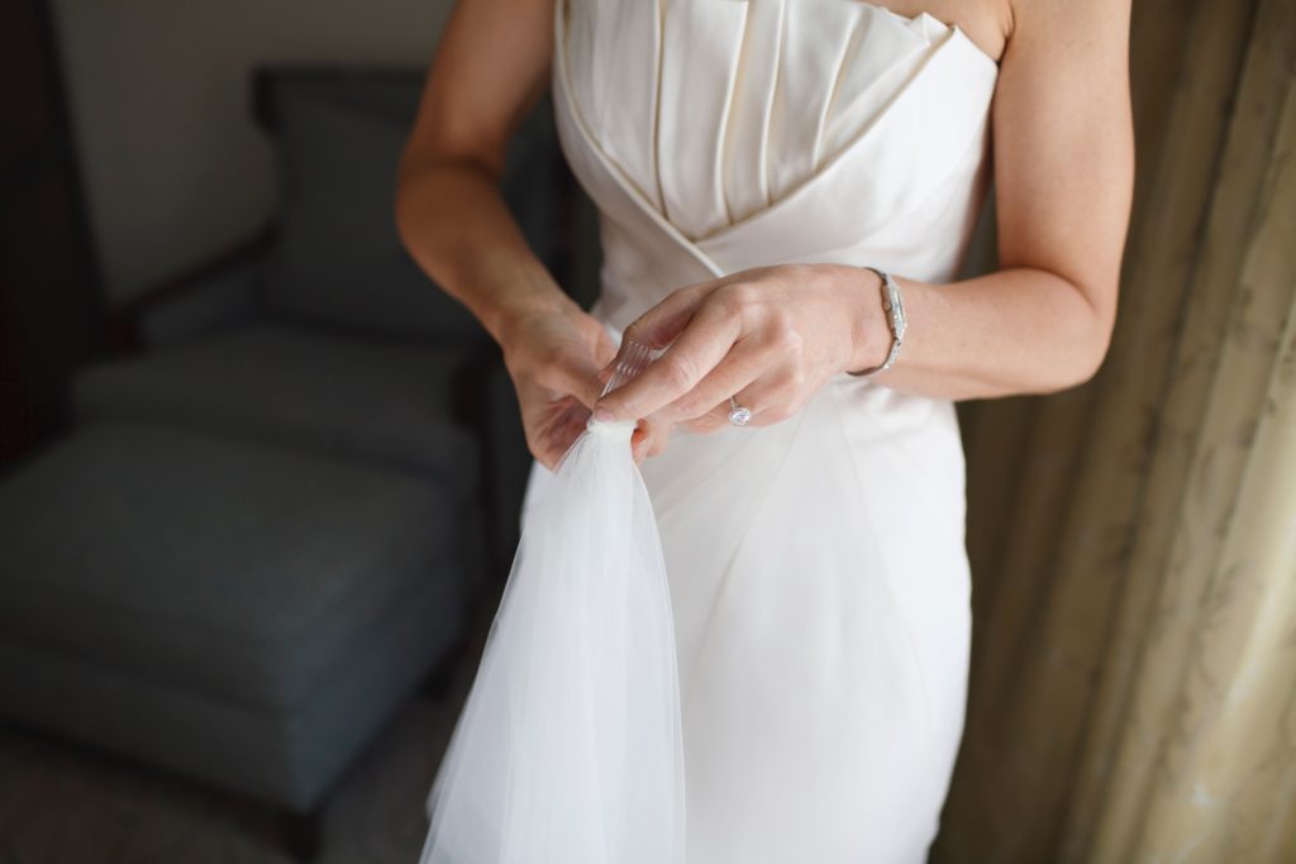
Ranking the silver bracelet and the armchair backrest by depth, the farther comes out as the armchair backrest.
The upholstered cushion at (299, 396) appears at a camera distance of one hundred eighty-five centimetres.
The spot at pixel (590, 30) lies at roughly ninety-five centimetres from the camera.
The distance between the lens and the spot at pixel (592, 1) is ninety-five centimetres.
